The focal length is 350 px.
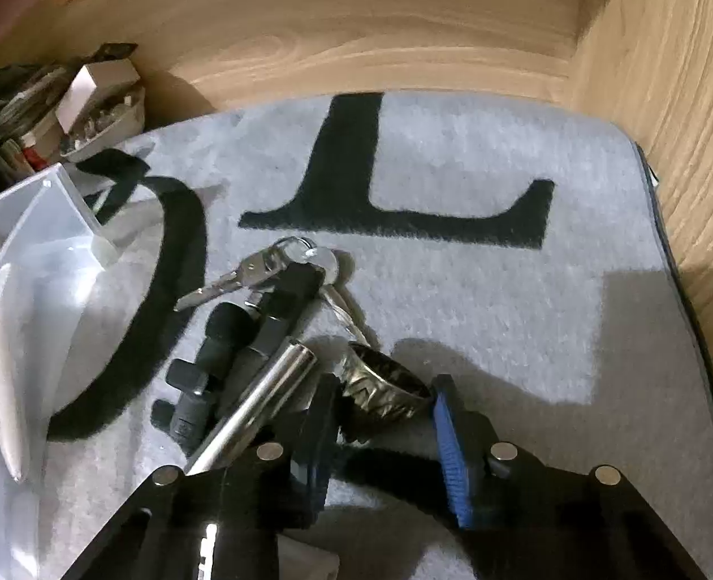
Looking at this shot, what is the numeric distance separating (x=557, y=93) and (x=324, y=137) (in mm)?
231

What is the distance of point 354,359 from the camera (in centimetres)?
10.7

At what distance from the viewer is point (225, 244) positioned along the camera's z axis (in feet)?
0.596

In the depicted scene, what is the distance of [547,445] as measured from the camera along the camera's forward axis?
105 millimetres

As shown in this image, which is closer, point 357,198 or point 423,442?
point 423,442

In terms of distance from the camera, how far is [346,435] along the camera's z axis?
0.355 feet

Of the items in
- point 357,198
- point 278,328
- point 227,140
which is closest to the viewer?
point 278,328

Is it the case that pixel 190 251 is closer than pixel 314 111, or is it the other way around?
pixel 190 251

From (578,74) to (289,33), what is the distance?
0.260 metres

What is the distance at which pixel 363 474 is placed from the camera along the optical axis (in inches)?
4.33

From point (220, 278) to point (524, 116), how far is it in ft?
0.709

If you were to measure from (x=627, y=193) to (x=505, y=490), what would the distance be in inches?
7.14

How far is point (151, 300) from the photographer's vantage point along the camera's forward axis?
0.167 meters

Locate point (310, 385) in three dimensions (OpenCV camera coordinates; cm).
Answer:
(-1.8, 3.7, 13.2)

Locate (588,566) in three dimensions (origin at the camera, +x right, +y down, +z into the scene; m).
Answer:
(0.042, 0.051, 0.038)

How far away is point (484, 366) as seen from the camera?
127 millimetres

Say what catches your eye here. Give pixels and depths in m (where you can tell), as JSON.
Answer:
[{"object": "dark patterned ring", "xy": [384, 387]}, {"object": "grey mat", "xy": [477, 294], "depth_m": 0.146}]

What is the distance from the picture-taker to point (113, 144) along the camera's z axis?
0.846 feet
